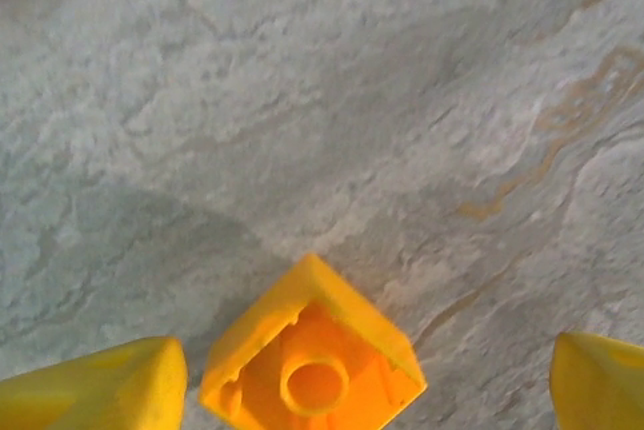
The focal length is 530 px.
Prompt: Does reaching the yellow lego at (312, 382) mean moving the hand left or right?
Response: left

Prompt: Which vertical way does the arm shift, in its camera's picture, to aim straight at the yellow lego at (312, 382)?
Response: down

Prompt: Say the depth of the yellow lego at (312, 382). Round it. Say it as you would aloud.
Response: ten centimetres

